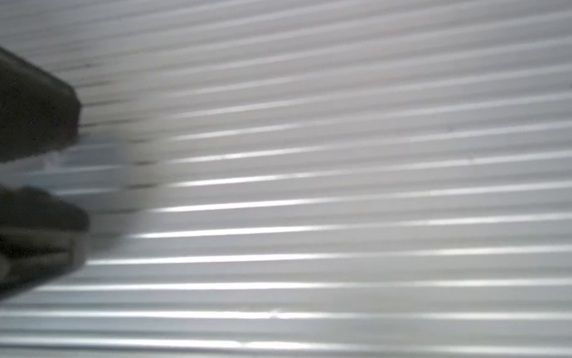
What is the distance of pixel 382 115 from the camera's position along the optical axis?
0.096 meters

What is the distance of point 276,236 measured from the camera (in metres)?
0.091

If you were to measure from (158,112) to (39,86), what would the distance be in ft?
0.089

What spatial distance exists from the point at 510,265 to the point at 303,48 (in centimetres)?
6.6

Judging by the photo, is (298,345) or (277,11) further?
(277,11)

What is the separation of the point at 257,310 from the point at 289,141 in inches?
1.46

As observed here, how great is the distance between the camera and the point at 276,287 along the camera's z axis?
0.088 meters

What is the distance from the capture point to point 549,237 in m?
0.082

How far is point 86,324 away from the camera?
0.091 meters

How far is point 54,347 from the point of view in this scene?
0.091 meters

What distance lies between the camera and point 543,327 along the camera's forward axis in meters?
0.077

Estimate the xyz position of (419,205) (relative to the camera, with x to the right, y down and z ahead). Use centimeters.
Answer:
(2.8, 0.6, 8.8)

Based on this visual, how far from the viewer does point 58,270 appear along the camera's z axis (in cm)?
8.5

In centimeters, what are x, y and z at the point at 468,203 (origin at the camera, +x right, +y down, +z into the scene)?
(3.7, 0.5, 8.6)

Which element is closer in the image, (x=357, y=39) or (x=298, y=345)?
(x=298, y=345)

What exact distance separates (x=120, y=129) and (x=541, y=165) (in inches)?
3.86

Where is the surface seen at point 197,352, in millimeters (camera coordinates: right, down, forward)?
(-20, 36, 86)

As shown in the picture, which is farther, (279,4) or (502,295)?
(279,4)

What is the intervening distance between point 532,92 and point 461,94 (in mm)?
14

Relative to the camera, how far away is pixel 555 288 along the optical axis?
0.079 m

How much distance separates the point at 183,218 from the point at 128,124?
0.030 meters
